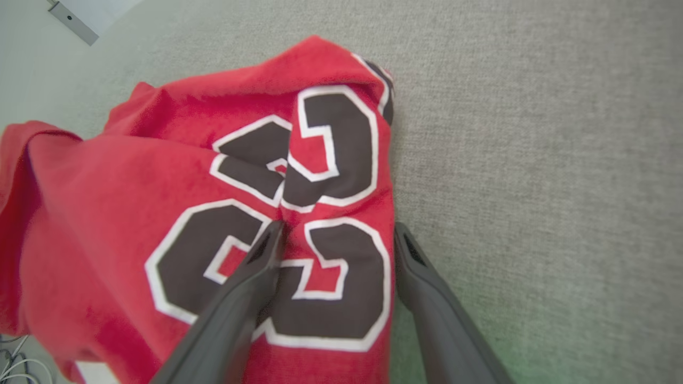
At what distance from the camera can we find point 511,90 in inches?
4.04

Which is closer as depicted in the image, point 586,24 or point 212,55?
point 586,24

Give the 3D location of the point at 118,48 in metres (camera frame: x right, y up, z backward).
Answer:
(-0.252, 0.161, -0.287)

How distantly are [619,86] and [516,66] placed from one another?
0.035 m

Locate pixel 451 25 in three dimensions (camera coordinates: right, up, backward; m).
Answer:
(0.053, 0.080, -0.126)

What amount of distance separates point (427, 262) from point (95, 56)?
0.447 m

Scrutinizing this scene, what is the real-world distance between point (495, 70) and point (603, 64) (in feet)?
0.123

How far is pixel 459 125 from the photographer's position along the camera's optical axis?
4.10 inches

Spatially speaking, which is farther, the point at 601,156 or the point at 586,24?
the point at 586,24

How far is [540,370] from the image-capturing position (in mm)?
71

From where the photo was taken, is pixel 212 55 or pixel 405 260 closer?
pixel 405 260

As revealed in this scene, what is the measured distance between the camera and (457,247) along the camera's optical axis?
0.293 feet

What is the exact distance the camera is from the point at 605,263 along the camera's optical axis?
7.4 centimetres

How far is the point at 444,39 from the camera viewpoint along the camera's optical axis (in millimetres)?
124

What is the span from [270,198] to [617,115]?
0.126 meters

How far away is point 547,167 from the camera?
8.8cm

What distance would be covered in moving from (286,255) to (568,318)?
8.8cm

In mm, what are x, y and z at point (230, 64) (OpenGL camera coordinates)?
(-75, 84, -176)

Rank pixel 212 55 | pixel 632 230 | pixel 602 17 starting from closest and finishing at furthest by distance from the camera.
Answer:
pixel 632 230
pixel 602 17
pixel 212 55

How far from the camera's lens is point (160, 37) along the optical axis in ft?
0.817

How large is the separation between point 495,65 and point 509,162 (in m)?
0.046

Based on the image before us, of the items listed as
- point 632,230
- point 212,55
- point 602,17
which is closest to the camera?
point 632,230

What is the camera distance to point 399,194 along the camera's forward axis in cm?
10.3
